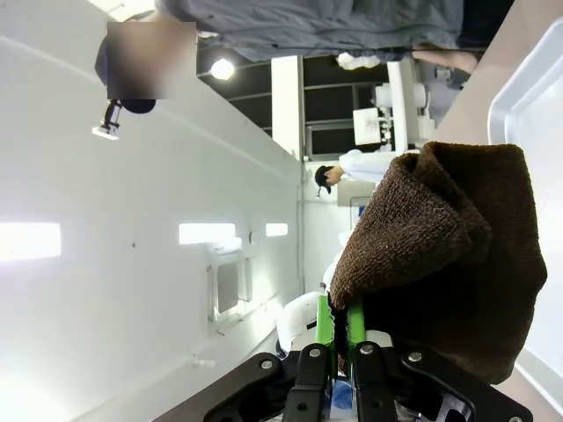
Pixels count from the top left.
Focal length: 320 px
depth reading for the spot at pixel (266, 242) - 450 centimetres.
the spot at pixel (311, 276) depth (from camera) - 602 centimetres.
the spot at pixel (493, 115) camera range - 38 centimetres.
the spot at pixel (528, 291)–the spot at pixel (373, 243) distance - 9 centimetres.
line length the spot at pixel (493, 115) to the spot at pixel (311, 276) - 578 centimetres.
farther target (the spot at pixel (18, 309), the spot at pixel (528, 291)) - The spot at pixel (18, 309).
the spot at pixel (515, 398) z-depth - 30 centimetres.
